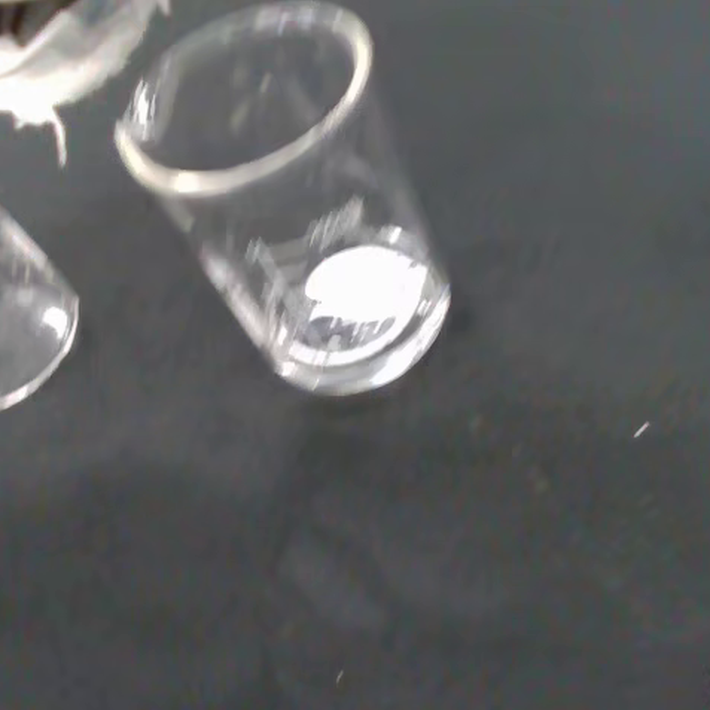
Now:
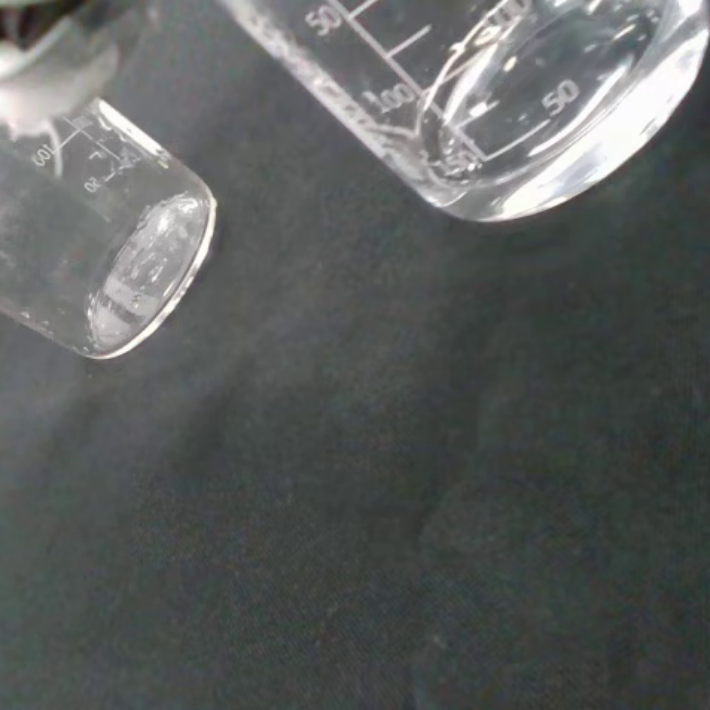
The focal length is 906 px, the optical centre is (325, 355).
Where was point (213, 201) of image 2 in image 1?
[77, 305]
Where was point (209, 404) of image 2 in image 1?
[87, 470]
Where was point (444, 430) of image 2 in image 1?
[283, 516]
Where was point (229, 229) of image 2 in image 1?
[93, 333]
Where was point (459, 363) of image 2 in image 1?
[292, 476]
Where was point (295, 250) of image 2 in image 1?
[159, 366]
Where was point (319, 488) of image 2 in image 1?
[192, 543]
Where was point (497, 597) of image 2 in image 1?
[318, 616]
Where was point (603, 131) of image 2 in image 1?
[389, 359]
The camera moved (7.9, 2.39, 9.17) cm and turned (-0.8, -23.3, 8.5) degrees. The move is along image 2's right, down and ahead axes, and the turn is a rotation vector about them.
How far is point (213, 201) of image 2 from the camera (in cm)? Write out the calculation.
In image 1: (77, 305)
Lens distortion: small
With the camera's turn undone = (77, 305) rotated by (0.8, 23.3, -8.5) degrees = (445, 303)
Parallax in x = 445 − 213 = 232 px
Pixels from centre = 445 − 325 = 120 px
Depth = (focal length × move right − pixels from centre × move ahead) ÷ parallax = (906 × 7.9 − 120 × 9.17) ÷ 232 = (7157.4 − 1100.4) ÷ 232 = 6057 ÷ 232 = 26.1 cm
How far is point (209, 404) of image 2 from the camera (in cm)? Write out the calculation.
In image 1: (87, 470)
Lens distortion: small
With the camera's turn undone = (87, 470) rotated by (0.8, 23.3, -8.5) degrees = (479, 461)
Parallax in x = 479 − 209 = 270 px
Pixels from centre = 479 − 325 = 154 px
Depth = (focal length × move right − pixels from centre × move ahead) ÷ parallax = (906 × 7.9 − 154 × 9.17) ÷ 270 = (7157.4 − 1412.18) ÷ 270 = 5745.22 ÷ 270 = 21.3 cm
